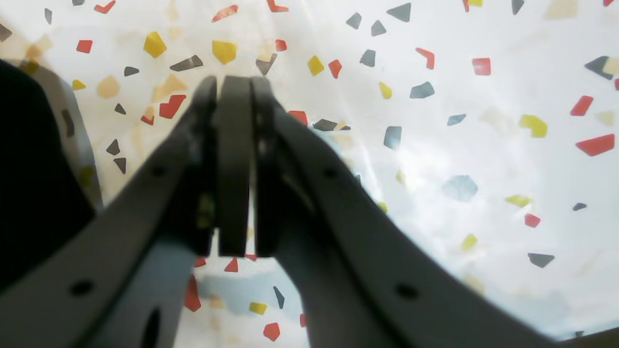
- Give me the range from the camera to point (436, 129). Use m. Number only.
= 0.202
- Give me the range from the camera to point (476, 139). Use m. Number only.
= 0.203
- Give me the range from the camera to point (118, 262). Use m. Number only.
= 0.060
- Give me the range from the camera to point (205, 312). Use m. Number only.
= 0.229
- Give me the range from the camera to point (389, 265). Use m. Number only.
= 0.066
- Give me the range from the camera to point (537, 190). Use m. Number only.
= 0.207
